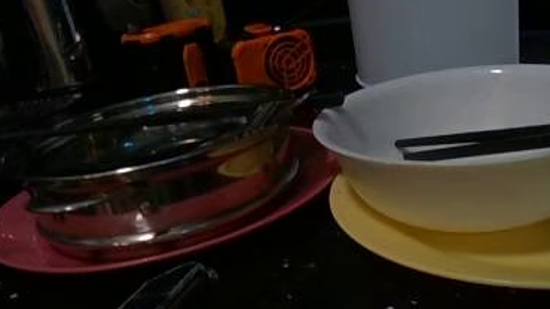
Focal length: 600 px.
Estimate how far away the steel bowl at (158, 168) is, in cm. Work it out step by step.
Real span ≈ 13.7 cm
Opposite edges: (32, 213), (288, 124)
Span in pixels = √((288 - 32)² + (213 - 124)²) = 271 px
Distance from the camera = focal length × real span / span in pixels = 600 × 13.7 / 271 = 30.3 cm
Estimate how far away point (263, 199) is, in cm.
32.0
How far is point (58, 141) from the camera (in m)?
0.352
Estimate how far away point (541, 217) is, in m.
0.255
